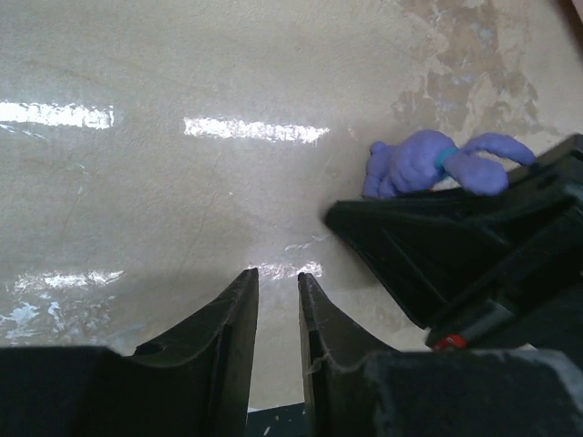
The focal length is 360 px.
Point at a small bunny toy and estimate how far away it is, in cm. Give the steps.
Location: (410, 167)
Endpoints: (367, 165), (535, 160)
Span in pixels = √((535 - 367)² + (165 - 160)²) = 168 px
Actual span ≈ 8.6 cm
Depth = focal length · actual span / span in pixels = 360 · 8.6 / 168 = 18.4 cm
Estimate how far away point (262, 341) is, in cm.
20.8
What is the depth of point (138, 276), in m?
0.182
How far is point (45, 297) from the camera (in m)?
0.169
